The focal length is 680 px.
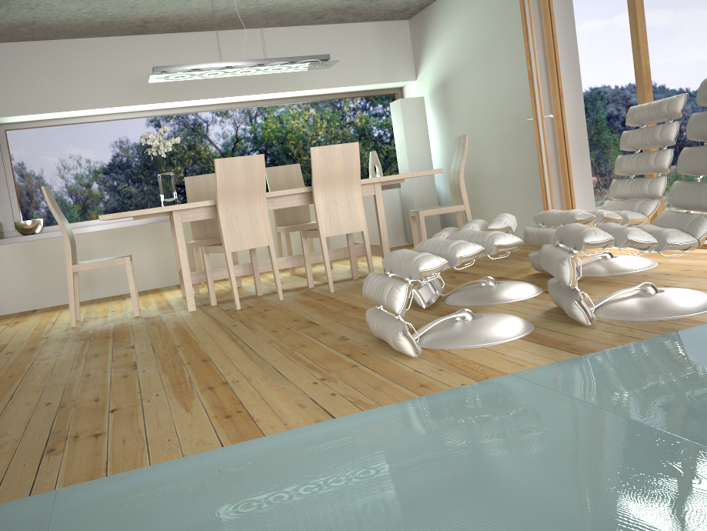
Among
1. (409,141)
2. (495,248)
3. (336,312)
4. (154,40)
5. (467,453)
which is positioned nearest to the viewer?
(467,453)

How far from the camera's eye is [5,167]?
656 cm

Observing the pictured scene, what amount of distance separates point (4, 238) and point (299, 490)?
19.6 feet

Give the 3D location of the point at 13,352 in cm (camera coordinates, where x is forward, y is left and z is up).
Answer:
(418, 208, -53)

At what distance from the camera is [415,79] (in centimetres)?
751

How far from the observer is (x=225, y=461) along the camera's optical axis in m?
1.89

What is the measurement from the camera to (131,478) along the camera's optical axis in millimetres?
1867

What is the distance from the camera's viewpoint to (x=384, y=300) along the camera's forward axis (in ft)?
8.97

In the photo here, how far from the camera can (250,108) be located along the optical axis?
7.34 m

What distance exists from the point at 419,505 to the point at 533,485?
25 cm

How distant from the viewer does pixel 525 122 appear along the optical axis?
5.75 m

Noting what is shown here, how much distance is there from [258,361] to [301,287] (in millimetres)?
2260

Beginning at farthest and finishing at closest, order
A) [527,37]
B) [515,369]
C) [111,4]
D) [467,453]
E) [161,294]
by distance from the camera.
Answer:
[161,294], [111,4], [527,37], [515,369], [467,453]

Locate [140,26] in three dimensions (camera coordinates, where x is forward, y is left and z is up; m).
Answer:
(6.23, 1.97, 2.21)

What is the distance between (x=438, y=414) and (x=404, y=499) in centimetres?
53

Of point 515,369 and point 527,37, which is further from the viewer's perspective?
point 527,37

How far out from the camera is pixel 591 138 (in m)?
18.4

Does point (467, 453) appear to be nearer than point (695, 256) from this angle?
Yes

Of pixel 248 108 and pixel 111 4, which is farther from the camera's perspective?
pixel 248 108

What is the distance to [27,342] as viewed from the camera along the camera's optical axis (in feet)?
14.6

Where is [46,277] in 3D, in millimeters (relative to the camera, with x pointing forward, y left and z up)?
(6378, 2873, -111)

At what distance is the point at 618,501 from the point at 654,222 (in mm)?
2104

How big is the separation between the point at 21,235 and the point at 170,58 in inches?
88.8
